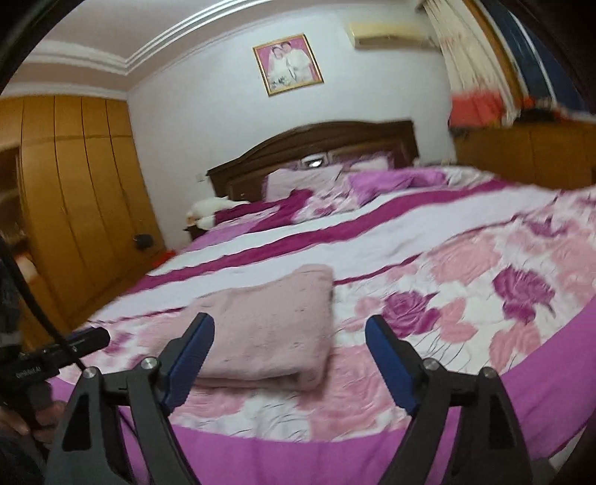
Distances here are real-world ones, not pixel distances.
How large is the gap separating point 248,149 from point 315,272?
2.082 meters

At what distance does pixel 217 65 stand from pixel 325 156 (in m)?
1.600

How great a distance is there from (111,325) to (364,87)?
8.185 ft

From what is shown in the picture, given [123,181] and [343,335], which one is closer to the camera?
[343,335]

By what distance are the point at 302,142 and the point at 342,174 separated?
691 mm

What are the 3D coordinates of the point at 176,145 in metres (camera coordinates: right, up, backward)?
(-1.240, 1.228, -2.130)

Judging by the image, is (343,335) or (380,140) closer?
(343,335)

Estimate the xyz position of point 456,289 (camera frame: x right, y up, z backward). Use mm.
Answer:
(215, -44, -229)

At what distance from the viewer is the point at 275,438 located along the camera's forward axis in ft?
0.501

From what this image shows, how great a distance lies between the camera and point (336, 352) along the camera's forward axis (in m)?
0.224

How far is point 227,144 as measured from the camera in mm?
2075

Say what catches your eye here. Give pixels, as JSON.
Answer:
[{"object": "wooden wardrobe", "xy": [75, 194]}]

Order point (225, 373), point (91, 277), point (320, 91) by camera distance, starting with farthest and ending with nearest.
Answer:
point (320, 91) > point (91, 277) > point (225, 373)

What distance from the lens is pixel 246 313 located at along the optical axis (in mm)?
280

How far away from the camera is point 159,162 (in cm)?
222.5

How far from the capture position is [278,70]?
1718 millimetres

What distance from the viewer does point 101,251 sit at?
1.612m

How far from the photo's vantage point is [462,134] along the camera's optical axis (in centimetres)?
146.9
